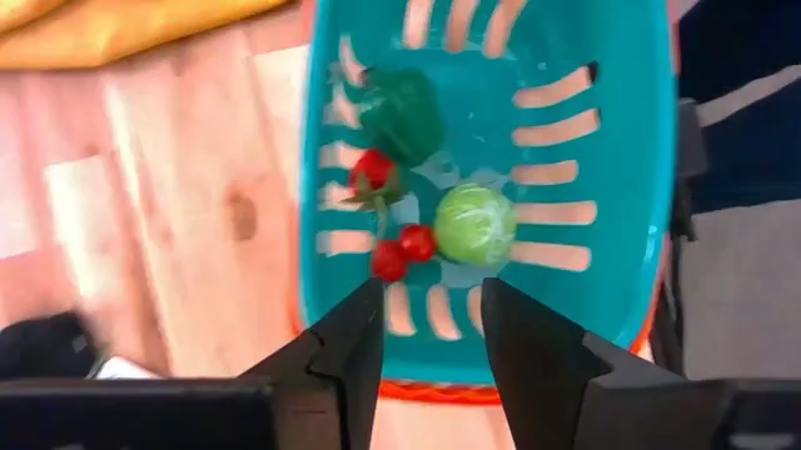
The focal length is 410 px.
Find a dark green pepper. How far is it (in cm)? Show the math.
Position in the image: (398, 110)
Opposite edges: (400, 70), (400, 164)
Size in the image = 164 − 70 = 94 px
Real size ≈ 5.4 cm
Depth = focal length × real size / size in the image = 410 × 5.4 / 94 = 23.6 cm
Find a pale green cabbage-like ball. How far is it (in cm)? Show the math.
Position in the image: (473, 220)
Opposite edges: (436, 218), (515, 231)
Size in the image = √((515 − 436)² + (231 − 218)²) = 80 px
Real size ≈ 4.8 cm
Depth = focal length × real size / size in the image = 410 × 4.8 / 80 = 24.6 cm
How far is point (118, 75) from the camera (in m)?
0.254
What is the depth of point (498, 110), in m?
0.277
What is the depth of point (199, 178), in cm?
25.8
